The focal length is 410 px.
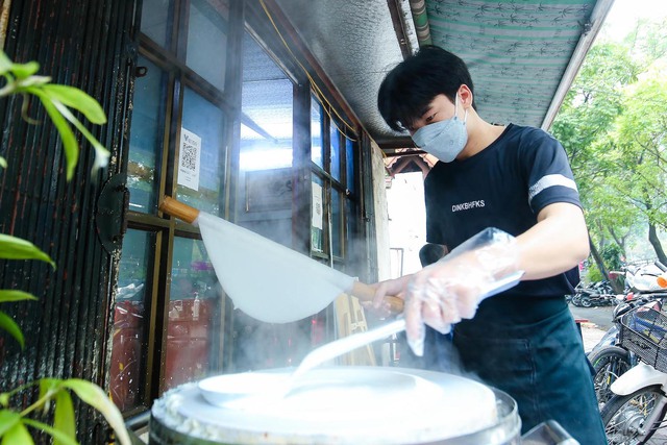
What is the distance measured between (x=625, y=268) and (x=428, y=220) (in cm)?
509

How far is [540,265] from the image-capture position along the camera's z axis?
1.19 metres

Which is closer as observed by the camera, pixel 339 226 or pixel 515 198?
pixel 515 198

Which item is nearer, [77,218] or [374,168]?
[77,218]

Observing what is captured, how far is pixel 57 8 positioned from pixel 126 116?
1.16 feet

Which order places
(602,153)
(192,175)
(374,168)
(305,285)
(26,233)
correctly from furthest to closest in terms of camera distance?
(602,153), (374,168), (192,175), (305,285), (26,233)

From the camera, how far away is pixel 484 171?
1938 millimetres

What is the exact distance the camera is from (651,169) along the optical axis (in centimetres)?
1597

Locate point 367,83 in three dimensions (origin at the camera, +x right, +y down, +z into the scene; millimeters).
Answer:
(362, -1482, 4352)

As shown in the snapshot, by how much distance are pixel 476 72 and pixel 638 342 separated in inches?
116

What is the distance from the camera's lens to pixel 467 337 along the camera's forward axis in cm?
193

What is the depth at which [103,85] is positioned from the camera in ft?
4.38

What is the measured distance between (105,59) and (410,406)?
139 centimetres

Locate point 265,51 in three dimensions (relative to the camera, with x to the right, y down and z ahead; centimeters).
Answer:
(-54, -136, 325)

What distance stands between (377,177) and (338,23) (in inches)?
129

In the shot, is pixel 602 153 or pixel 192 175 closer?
pixel 192 175

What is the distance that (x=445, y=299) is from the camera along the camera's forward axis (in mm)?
938

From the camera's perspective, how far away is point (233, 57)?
260cm

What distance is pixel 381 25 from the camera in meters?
3.16

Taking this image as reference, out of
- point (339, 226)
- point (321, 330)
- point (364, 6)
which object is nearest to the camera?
point (364, 6)

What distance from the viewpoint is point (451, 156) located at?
6.82ft

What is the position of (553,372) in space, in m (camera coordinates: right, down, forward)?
(0.91, 0.62, 1.69)

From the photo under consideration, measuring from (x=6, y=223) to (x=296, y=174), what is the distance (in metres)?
2.71
